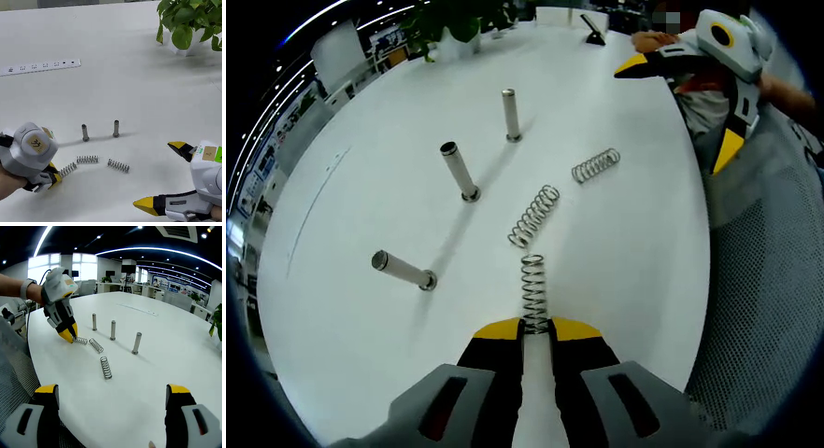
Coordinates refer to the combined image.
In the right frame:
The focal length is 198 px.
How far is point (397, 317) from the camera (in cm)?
12.2
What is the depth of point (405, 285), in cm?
13.4
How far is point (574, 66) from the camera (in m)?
0.315
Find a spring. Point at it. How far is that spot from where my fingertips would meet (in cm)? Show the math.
Where the fingertips would meet: at (539, 319), depth ≈ 11.6 cm
Spring: at (534, 287), depth ≈ 13.3 cm
Forward = object depth - fingertip depth = 13.3 - 11.6 = 1.7 cm
Right of the fingertips ≈ -0.2 cm
Down from the fingertips ≈ -1.6 cm
Straight-line distance = sqrt(forward^2 + right^2 + down^2) = sqrt(1.7^2 + (-0.2)^2 + (-1.6)^2) = 2.3 cm
